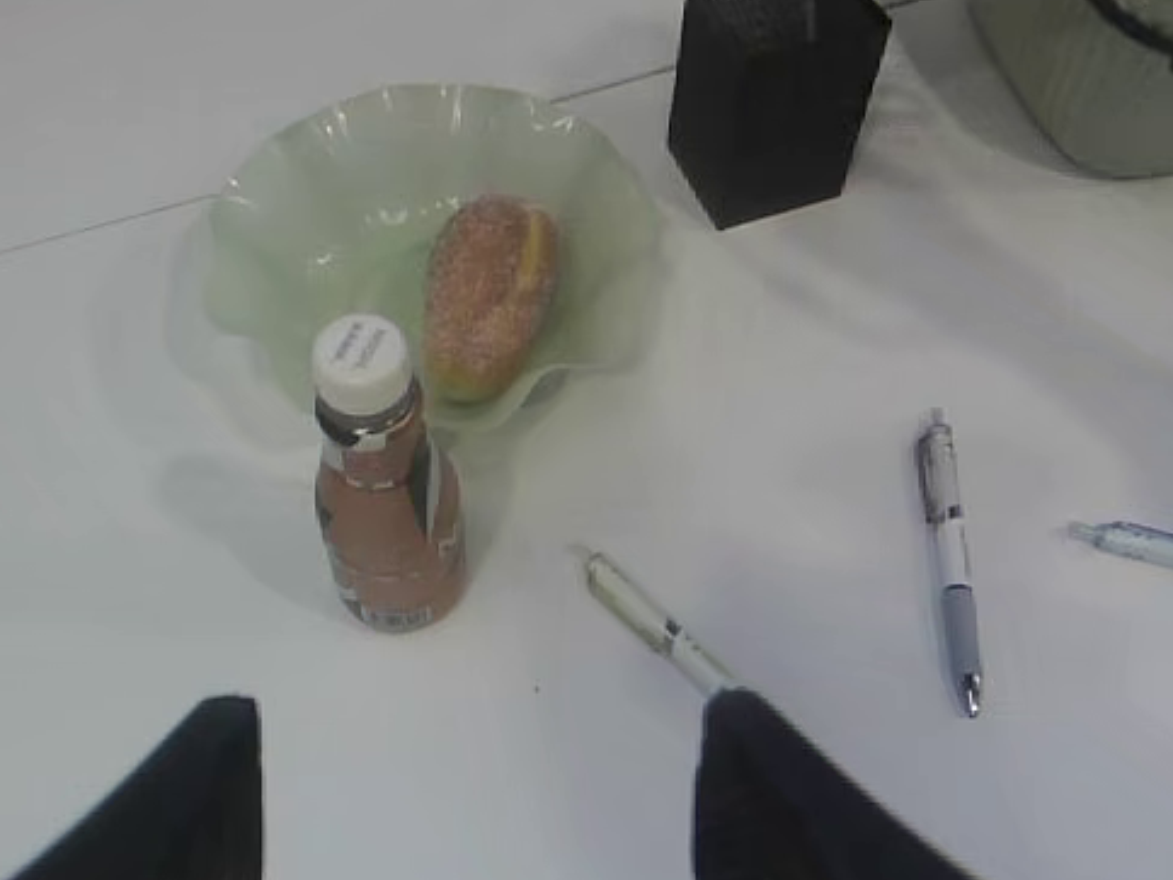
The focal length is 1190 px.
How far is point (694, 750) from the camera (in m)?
0.479
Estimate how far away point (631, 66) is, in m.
0.702
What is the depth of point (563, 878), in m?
0.455
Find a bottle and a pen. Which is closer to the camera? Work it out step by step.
Bottle: at (386, 507), depth ≈ 43.4 cm
Pen: at (660, 626), depth ≈ 50.0 cm
Comparison: 43.4 < 50.0
Answer: bottle
